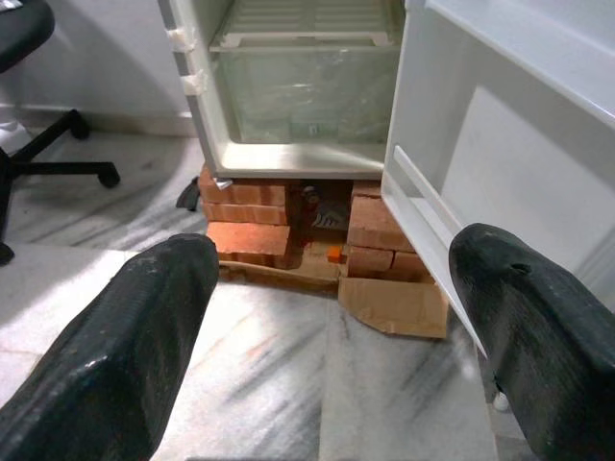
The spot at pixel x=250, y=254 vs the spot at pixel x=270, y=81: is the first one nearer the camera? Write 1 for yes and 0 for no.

0

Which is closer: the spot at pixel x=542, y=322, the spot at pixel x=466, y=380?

spot at pixel x=542, y=322

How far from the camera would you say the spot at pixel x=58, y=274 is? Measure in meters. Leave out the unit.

0.970

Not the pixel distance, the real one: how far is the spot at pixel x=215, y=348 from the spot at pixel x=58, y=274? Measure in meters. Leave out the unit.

0.469

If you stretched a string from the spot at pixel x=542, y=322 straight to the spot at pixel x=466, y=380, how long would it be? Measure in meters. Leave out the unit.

0.819

